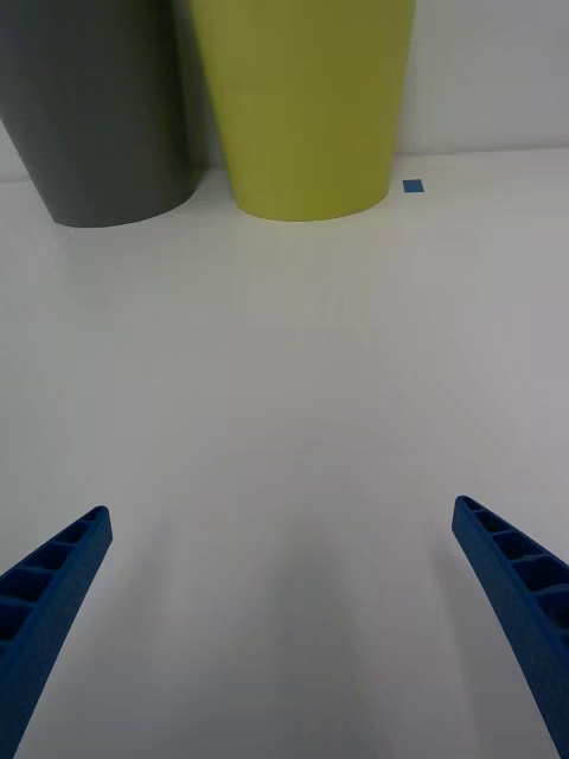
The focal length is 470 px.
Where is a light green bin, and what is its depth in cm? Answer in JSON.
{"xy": [308, 106], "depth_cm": 35.6}
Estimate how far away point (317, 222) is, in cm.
42.2
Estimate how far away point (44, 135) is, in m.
0.398
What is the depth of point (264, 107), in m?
0.362
